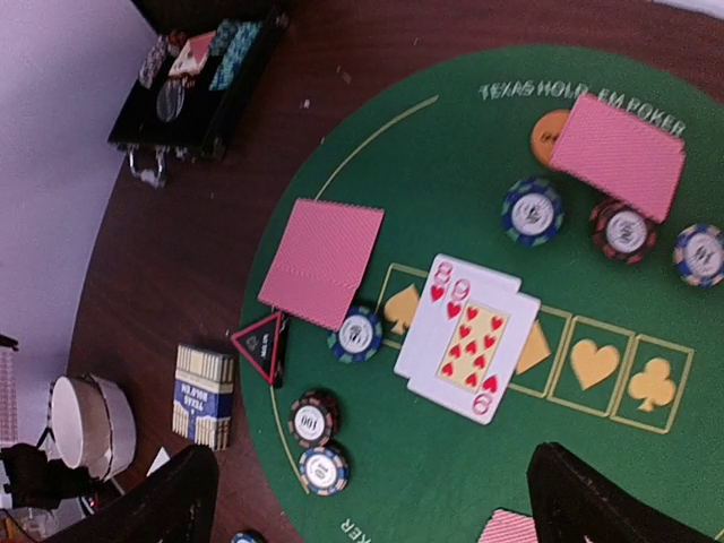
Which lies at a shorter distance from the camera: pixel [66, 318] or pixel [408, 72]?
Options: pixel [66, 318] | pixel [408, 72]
pixel [408, 72]
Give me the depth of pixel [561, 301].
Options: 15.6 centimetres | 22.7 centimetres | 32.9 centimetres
22.7 centimetres
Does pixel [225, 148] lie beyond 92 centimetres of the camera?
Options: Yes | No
No
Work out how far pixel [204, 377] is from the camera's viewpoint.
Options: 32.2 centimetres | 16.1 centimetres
32.2 centimetres
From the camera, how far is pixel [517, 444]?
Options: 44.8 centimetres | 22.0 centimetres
22.0 centimetres
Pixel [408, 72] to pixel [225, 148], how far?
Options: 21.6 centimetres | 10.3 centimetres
21.6 centimetres
